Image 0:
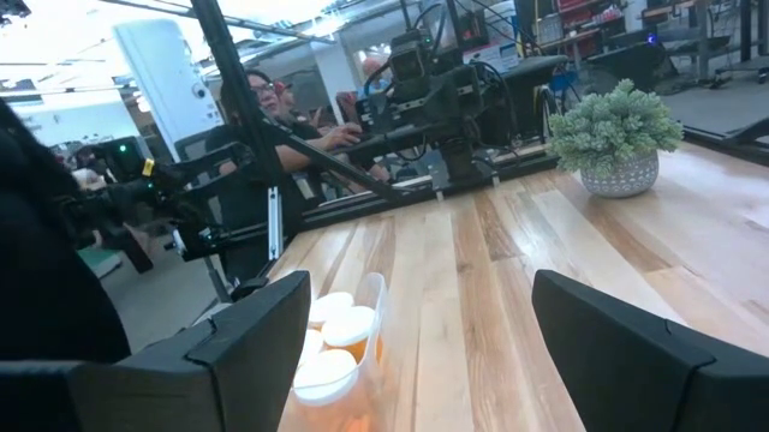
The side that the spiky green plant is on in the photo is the right.
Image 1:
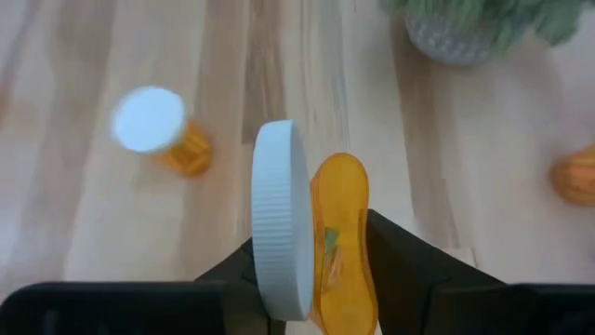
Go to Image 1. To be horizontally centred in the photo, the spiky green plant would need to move left.
